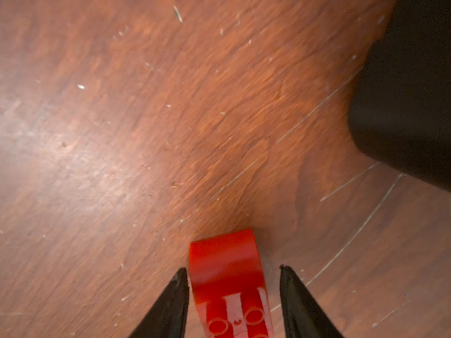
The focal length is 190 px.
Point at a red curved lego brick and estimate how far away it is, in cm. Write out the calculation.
Location: (227, 280)
Endpoints: (194, 300), (265, 285)
Apparent span = √((265 - 194)² + (300 - 285)²) = 73 px
Actual span ≈ 3.1 cm
Distance from the camera = focal length · actual span / apparent span = 190 · 3.1 / 73 = 8.1 cm
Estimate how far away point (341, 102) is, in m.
0.08
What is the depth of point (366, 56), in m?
0.08
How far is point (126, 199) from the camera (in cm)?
8.7
